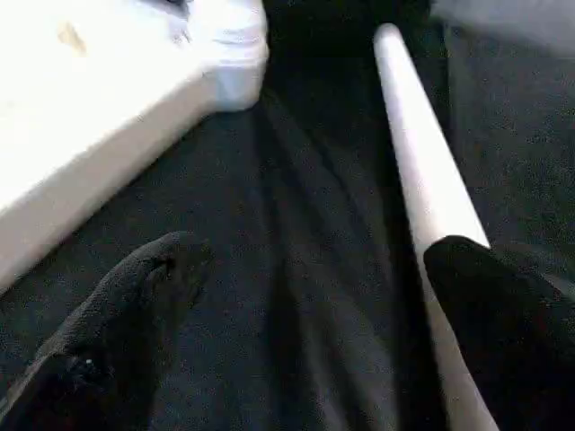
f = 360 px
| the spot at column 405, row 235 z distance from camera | 7.9 in |
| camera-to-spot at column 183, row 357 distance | 5.6 in |
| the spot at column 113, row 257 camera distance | 6.4 in |
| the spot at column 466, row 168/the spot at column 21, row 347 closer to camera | The spot at column 21, row 347 |
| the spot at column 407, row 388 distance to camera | 5.9 in |
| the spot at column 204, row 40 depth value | 8.5 in |
